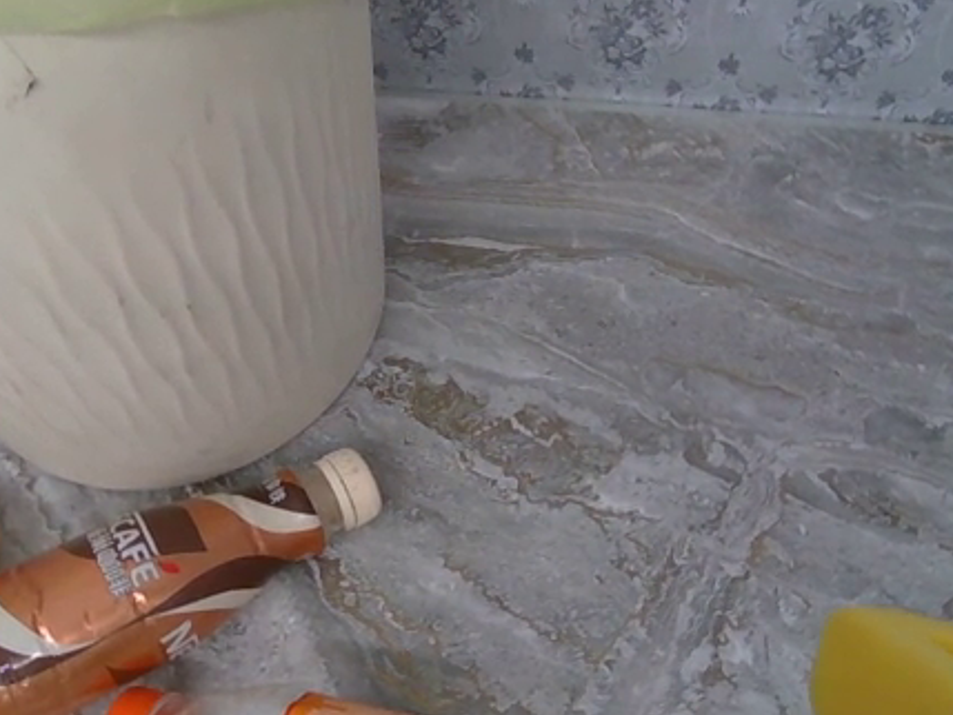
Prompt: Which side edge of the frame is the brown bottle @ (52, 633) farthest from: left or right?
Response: right

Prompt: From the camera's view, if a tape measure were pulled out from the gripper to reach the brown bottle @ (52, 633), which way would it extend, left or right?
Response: left

